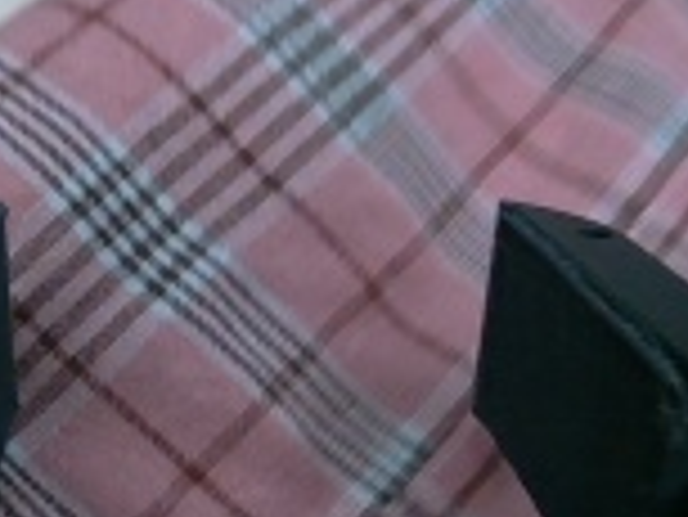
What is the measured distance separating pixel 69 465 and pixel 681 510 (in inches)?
2.27

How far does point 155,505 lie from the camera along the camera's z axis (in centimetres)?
9.9

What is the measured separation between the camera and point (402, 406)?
112mm

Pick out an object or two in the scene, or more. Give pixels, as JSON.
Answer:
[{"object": "shirt", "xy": [388, 227]}]

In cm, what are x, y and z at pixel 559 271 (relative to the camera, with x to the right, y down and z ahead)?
(1.8, 0.1, 9.1)

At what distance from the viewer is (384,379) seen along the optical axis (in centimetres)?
11.5

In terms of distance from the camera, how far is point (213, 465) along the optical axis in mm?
102

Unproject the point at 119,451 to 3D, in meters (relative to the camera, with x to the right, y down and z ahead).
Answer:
(-0.024, 0.020, 0.101)

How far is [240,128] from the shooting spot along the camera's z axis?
0.128 meters

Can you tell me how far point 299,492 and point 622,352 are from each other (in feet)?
0.124

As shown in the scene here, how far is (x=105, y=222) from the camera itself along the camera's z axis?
0.114 metres

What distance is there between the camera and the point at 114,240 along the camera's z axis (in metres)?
0.114

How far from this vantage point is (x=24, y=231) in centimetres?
10.9

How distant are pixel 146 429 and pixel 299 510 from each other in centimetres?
1.8
